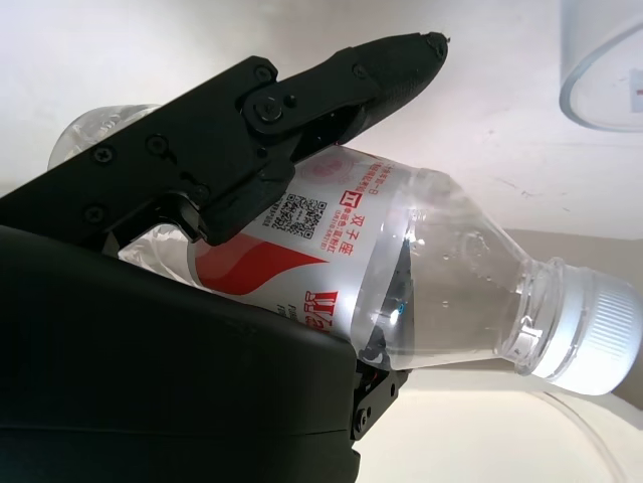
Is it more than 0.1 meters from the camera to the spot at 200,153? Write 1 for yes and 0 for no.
0
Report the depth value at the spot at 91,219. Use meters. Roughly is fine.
0.07 meters.
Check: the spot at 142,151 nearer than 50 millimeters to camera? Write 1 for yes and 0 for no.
0
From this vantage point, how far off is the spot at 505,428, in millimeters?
538 millimeters.
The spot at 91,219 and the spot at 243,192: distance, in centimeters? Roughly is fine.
3 centimeters.
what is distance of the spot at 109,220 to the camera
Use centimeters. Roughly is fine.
7 centimeters.
